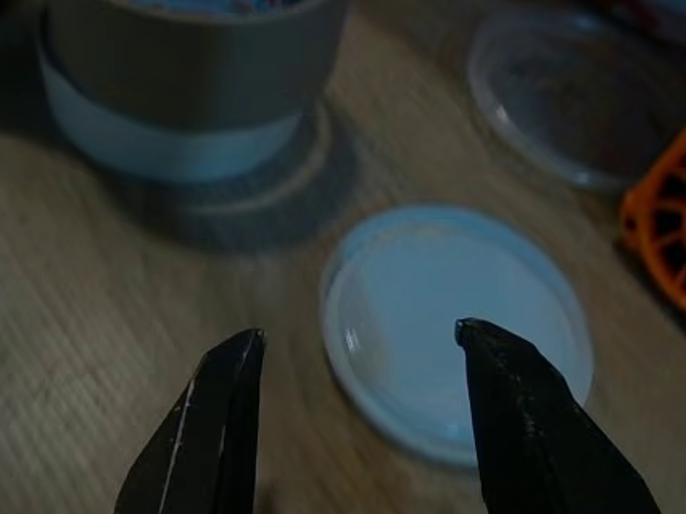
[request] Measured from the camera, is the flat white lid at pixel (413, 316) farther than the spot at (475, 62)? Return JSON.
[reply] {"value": false}
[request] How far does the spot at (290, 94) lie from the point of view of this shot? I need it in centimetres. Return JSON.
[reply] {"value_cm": 16.9}
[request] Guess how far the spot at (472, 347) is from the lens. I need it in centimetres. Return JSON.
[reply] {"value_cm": 10.5}
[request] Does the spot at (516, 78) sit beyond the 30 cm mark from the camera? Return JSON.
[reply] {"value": false}
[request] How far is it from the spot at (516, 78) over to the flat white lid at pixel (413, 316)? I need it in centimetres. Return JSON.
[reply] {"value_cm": 10.7}
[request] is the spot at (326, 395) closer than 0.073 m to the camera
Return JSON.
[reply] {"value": false}
